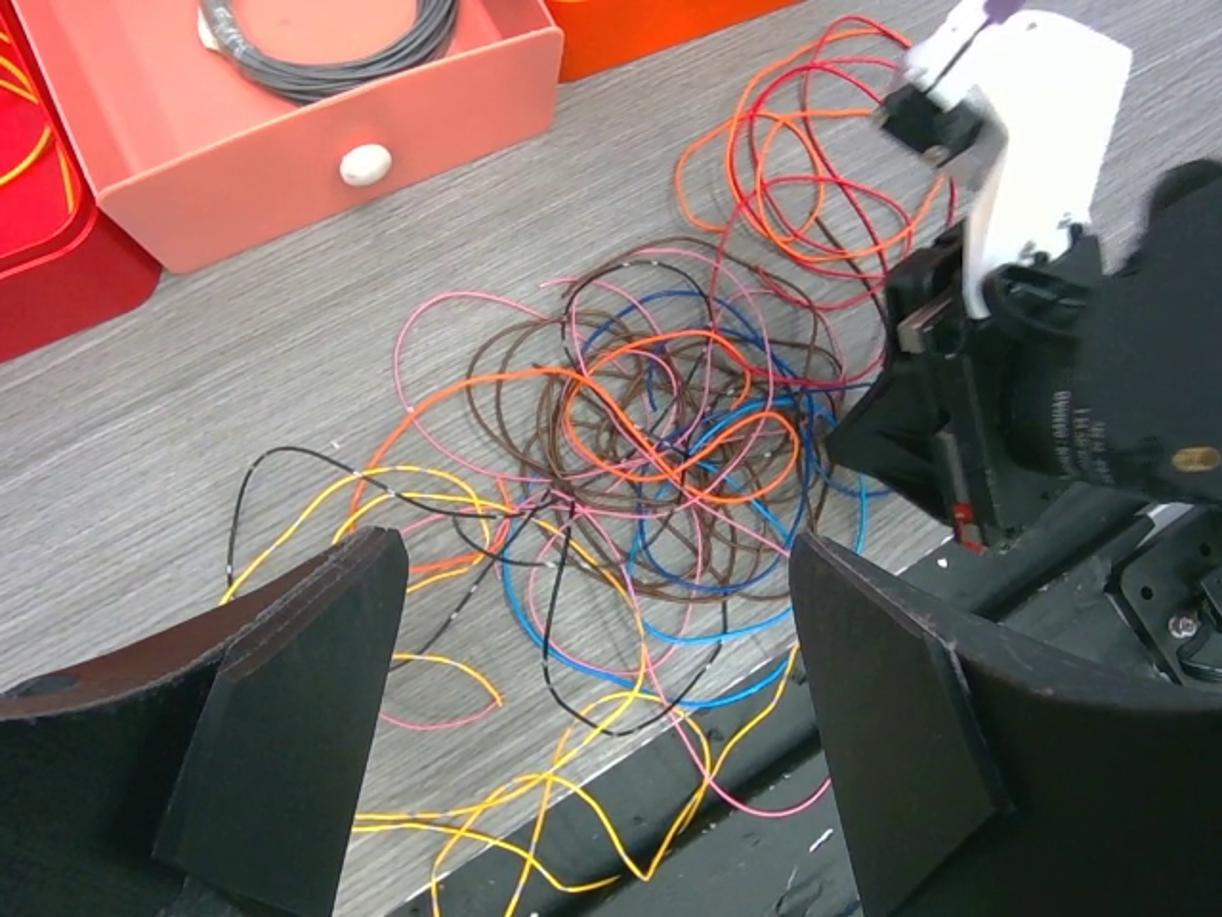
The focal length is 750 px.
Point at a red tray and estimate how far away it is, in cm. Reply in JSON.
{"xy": [73, 272], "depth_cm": 27.4}
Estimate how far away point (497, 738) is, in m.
0.30
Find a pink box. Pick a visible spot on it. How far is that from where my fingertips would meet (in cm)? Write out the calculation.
Where the fingertips would meet: pixel (595, 554), depth ≈ 14.9 cm
Pink box: pixel (210, 167), depth ≈ 26.9 cm
Ahead = object depth - fingertip depth = 26.9 - 14.9 = 12.0 cm
Right of the fingertips ≈ -14.2 cm
Down from the fingertips ≈ -12.5 cm
Straight-line distance = sqrt(ahead^2 + right^2 + down^2) = sqrt(12.0^2 + (-14.2)^2 + (-12.5)^2) = 22.4 cm
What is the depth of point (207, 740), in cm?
7.6
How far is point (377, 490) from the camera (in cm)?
31.4
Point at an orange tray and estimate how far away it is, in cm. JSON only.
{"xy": [608, 33], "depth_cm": 34.0}
